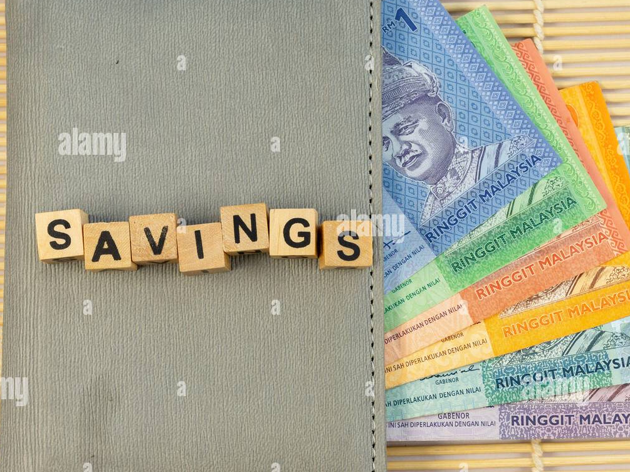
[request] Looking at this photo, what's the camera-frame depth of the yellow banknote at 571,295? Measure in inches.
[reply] approx. 10.7 inches
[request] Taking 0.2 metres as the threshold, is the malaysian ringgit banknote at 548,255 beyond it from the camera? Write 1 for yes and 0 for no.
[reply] 1
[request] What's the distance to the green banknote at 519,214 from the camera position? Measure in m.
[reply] approx. 0.270 metres
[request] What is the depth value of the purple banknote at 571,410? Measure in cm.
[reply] approx. 27.1 centimetres
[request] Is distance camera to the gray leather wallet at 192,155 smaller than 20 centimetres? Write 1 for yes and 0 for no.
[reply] 0
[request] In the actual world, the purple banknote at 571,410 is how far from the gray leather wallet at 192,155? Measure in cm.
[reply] approx. 12.6 centimetres
